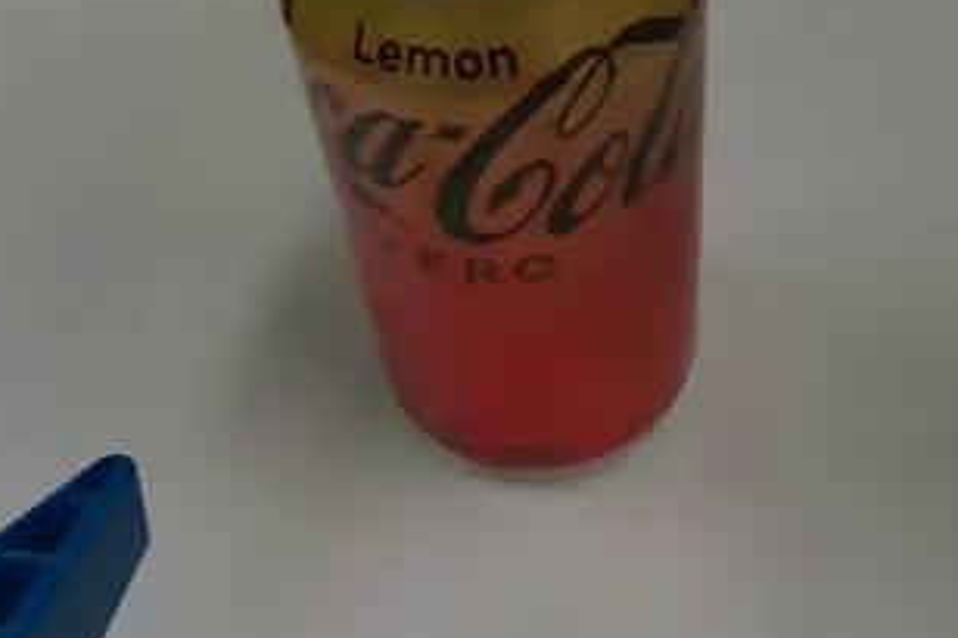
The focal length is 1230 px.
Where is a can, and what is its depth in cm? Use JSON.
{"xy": [502, 48], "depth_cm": 16.5}
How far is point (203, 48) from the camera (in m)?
0.346
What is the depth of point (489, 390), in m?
0.222
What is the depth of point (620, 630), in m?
0.225
